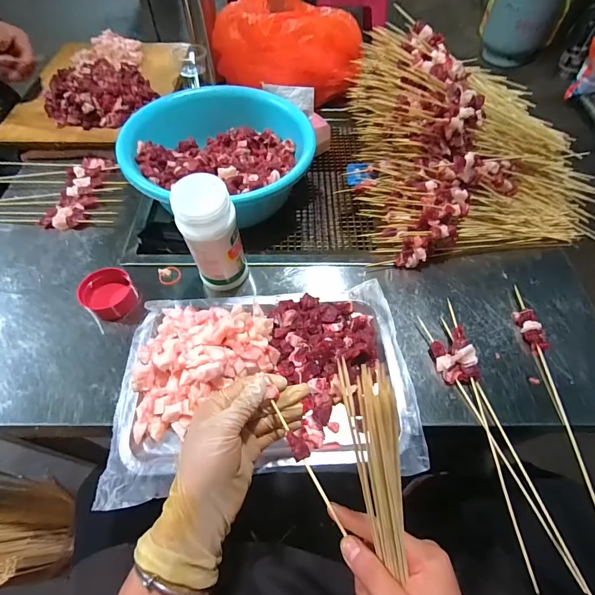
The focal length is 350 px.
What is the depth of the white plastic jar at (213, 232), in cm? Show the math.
Edges: (194, 173), (226, 290)
Real span ≈ 14.9 cm
Apparent span = √((226 − 194)² + (290 − 173)²) = 121 px
Distance from the camera = focal length × real span / apparent span = 350 × 14.9 / 121 = 43.1 cm
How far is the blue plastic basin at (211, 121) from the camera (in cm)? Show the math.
Edges: (115, 156), (314, 156)
Real span ≈ 32.6 cm
Apparent span = 314 − 115 = 199 px
Distance from the camera = focal length × real span / apparent span = 350 × 32.6 / 199 = 57.3 cm
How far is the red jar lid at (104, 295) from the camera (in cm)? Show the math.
Edges: (76, 294), (138, 294)
Real span ≈ 8.3 cm
Apparent span = 138 − 76 = 62 px
Distance from the camera = focal length × real span / apparent span = 350 × 8.3 / 62 = 46.9 cm
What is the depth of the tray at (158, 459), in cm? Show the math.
Edges: (96, 489), (428, 449)
Real span ≈ 37.9 cm
Apparent span = √((428 − 96)² + (489 − 449)²) = 334 px
Distance from the camera = focal length × real span / apparent span = 350 × 37.9 / 334 = 39.7 cm
